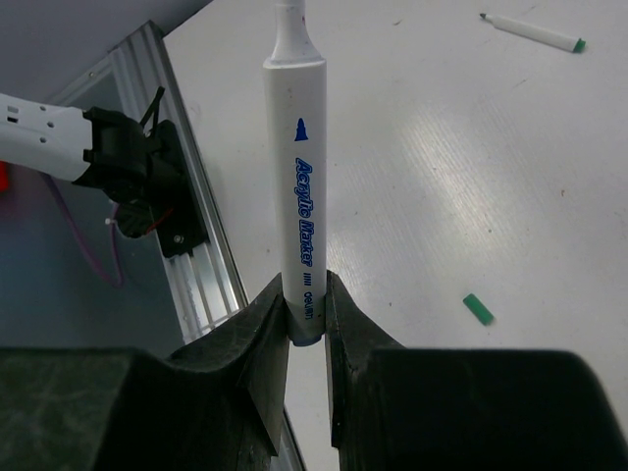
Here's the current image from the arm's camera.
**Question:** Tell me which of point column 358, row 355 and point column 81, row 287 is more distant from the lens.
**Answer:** point column 81, row 287

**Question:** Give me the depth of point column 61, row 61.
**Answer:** about 629mm

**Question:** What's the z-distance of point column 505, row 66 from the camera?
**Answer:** about 415mm

